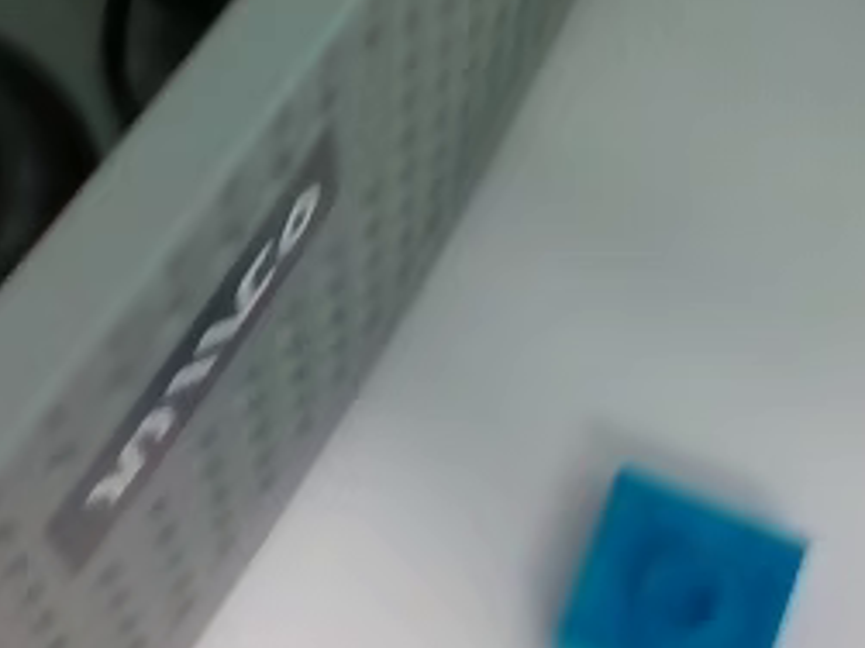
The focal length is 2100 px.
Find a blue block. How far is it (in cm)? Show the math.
Pixel: (680, 601)
Edges: (588, 562), (773, 638)
Size in the image = √((773 - 588)² + (638 - 562)²) = 200 px
Actual size ≈ 3.0 cm
Distance = focal length · actual size / size in the image = 2100 · 3.0 / 200 = 31.5 cm
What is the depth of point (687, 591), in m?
0.324
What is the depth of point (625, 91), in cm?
38.2
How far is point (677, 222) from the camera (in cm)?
36.8
